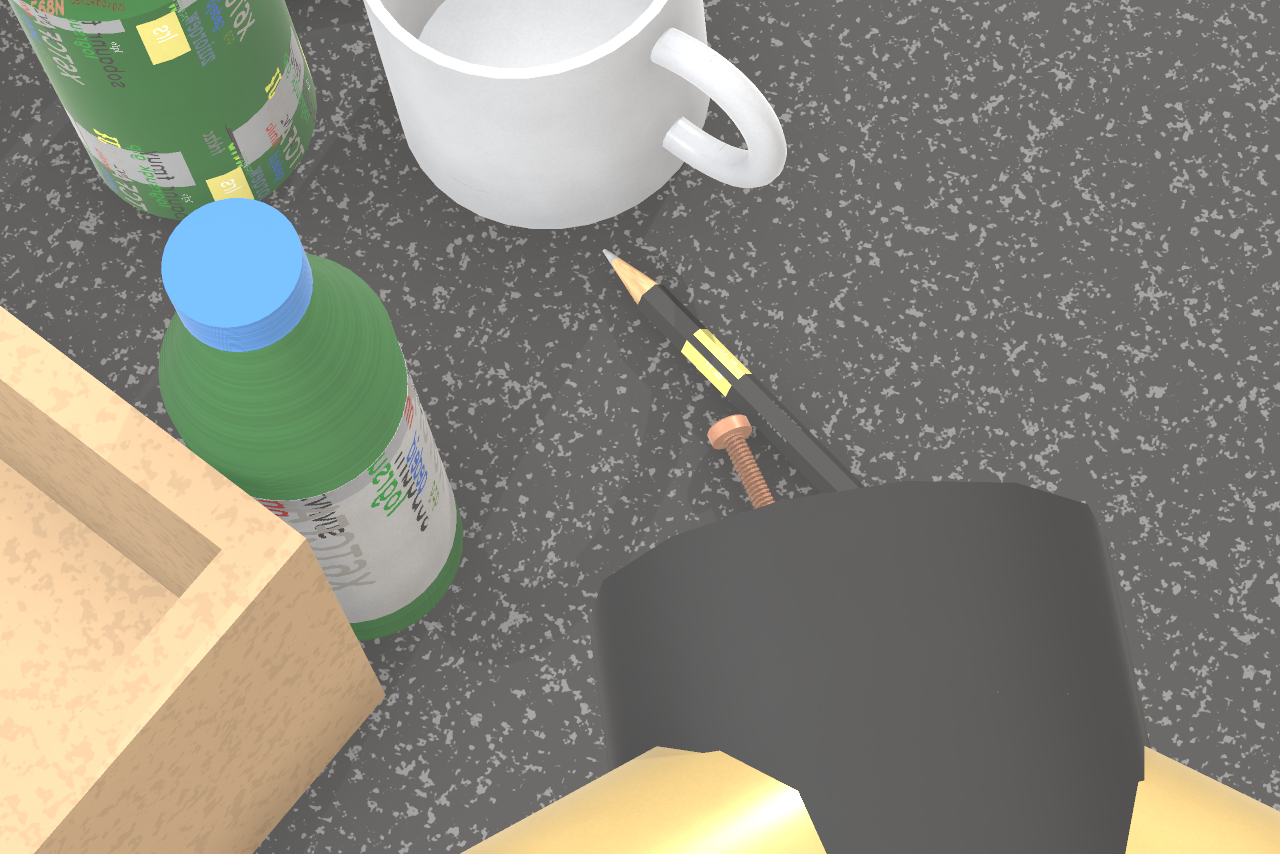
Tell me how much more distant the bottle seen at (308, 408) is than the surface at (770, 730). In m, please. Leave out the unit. 0.123
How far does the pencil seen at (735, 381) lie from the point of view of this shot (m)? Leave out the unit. 0.808
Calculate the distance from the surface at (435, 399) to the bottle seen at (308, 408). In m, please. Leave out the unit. 0.149
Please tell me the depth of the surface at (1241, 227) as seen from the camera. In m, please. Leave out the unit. 0.824
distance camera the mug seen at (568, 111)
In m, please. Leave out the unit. 0.777
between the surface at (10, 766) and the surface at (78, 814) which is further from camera surface at (10, 766)
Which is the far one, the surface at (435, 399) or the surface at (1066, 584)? surface at (435, 399)
